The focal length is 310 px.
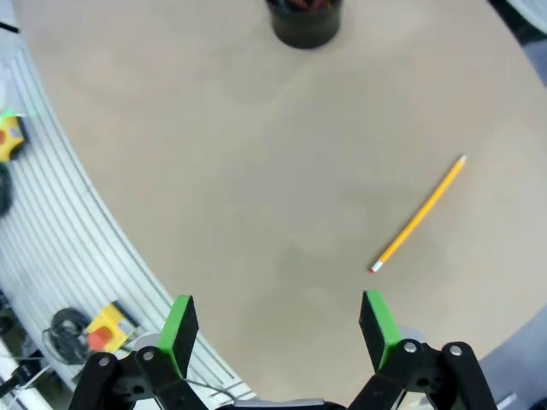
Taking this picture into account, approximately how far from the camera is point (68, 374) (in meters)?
0.635

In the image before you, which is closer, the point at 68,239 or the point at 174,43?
the point at 174,43

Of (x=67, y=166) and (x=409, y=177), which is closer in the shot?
(x=409, y=177)

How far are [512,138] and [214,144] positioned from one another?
0.383 metres

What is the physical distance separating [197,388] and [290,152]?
526 mm

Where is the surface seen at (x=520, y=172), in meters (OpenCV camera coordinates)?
(0.323, -0.053, 0.314)

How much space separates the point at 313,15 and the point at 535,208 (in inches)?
14.71

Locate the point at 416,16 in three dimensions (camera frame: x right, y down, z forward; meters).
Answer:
(0.178, -0.245, 0.304)

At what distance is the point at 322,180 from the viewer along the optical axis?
1.152 ft

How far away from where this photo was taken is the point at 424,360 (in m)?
0.098

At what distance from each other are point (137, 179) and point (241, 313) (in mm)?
222

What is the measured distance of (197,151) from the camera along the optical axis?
364mm

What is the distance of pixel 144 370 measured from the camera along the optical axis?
9.6 cm

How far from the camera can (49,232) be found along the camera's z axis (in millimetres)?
569

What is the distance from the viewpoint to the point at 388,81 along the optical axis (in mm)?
323

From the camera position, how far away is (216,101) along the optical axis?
352mm

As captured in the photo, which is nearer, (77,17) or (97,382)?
(97,382)

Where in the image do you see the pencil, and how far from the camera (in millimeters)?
(419, 215), 337 millimeters
